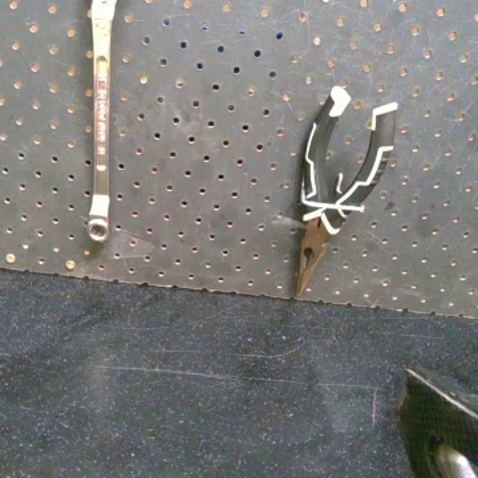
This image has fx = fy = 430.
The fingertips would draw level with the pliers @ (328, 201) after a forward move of 24.1 cm.
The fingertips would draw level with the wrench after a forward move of 24.2 cm.
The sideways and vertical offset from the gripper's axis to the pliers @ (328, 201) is 9.7 cm to the right and 4.5 cm down.
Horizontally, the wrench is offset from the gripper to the left.
